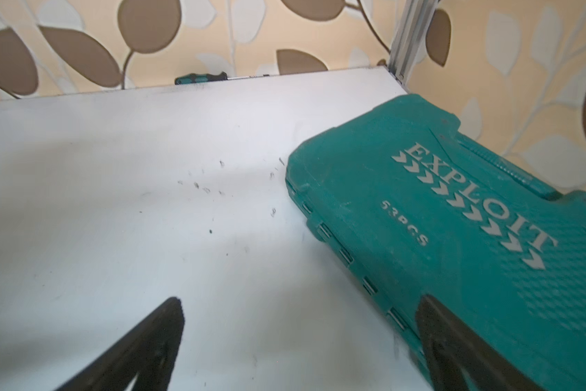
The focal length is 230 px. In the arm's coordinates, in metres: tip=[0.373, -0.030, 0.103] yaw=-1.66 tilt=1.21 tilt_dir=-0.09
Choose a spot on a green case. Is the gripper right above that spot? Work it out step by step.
Green case: at (460, 227)
Spot straight below the gripper: (296, 353)
Gap right in the picture: about 0.120 m
Gap up in the picture: about 0.065 m
Picture right, in the arm's axes = (cos(yaw), sin(yaw)) = (cos(-1.66), sin(-1.66)) = (-0.089, -0.996)
Picture up, in the arm's axes = (-sin(yaw), cos(yaw)) = (0.996, -0.089)
Move = gap right * picture right + gap up * picture up = 0.120 * (-0.089, -0.996) + 0.065 * (0.996, -0.089) = (0.054, -0.125) m
Goal = tip + move = (0.373, -0.030) + (0.054, -0.125) = (0.427, -0.155) m
Length of the move = sqrt(0.054^2 + (-0.125)^2) = 0.136 m
Lined up (within 0.02 m)? 0.136 >= 0.02, so no
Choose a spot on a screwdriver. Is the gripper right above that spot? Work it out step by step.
Screwdriver: at (200, 78)
Spot straight below the gripper: (296, 353)
Gap right in the picture: about -0.169 m
Gap up in the picture: about 0.364 m
Picture right, in the arm's axes = (cos(yaw), sin(yaw)) = (cos(-1.66), sin(-1.66)) = (-0.089, -0.996)
Picture up, in the arm's axes = (-sin(yaw), cos(yaw)) = (0.996, -0.089)
Move = gap right * picture right + gap up * picture up = -0.169 * (-0.089, -0.996) + 0.364 * (0.996, -0.089) = (0.378, 0.136) m
Goal = tip + move = (0.373, -0.030) + (0.378, 0.136) = (0.751, 0.106) m
Length of the move = sqrt(0.378^2 + 0.136^2) = 0.402 m
Lined up (within 0.02 m)? 0.402 >= 0.02, so no
